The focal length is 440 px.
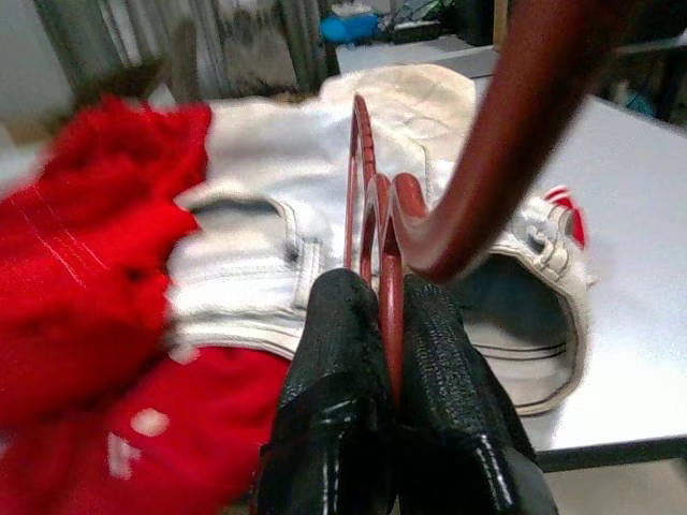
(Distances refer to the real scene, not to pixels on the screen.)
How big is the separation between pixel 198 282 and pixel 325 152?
0.106m

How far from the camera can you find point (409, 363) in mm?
65

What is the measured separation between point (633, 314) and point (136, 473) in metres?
0.247

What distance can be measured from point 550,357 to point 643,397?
0.132 ft

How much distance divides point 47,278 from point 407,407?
0.772 feet

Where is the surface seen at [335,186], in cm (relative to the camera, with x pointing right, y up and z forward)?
(-0.5, 3.8, 25.3)

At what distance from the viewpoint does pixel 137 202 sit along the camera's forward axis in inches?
11.68

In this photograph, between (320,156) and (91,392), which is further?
(320,156)

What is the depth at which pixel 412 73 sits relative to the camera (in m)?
0.404

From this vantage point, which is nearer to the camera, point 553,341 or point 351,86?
point 553,341

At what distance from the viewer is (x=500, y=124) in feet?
0.148

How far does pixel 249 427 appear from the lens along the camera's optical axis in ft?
0.559

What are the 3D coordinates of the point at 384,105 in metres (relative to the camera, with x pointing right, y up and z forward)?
(0.034, 0.124, 0.368)

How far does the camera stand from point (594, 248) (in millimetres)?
282

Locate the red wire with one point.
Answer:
(388, 311)

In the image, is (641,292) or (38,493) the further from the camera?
(641,292)

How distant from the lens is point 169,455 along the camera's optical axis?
0.164 meters

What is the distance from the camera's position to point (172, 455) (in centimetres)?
16.4
